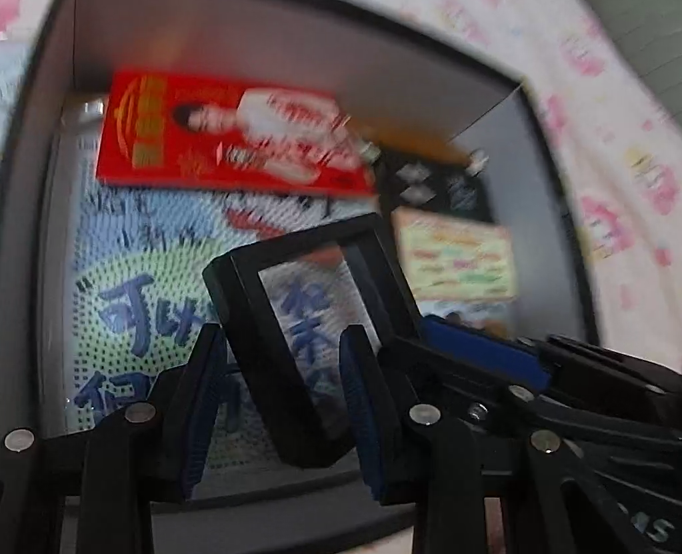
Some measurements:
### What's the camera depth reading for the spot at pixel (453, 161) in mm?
280 millimeters.

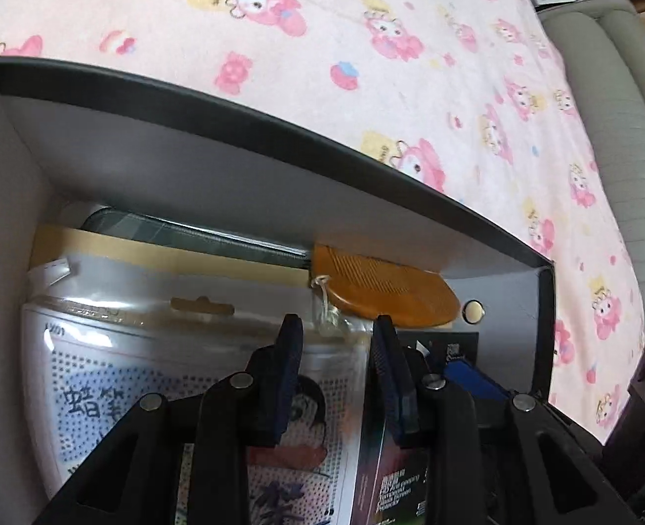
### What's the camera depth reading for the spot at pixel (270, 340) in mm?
131 millimeters.

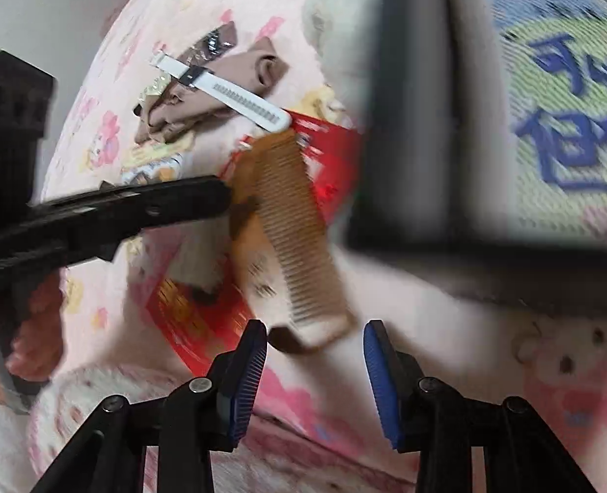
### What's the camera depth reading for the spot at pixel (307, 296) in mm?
130 millimeters.

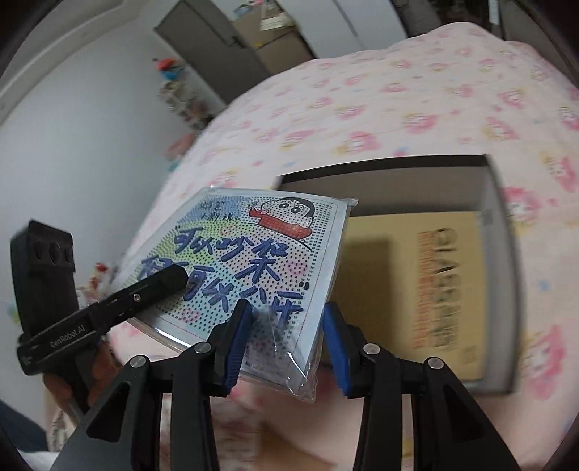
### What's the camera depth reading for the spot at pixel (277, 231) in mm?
162 millimeters.

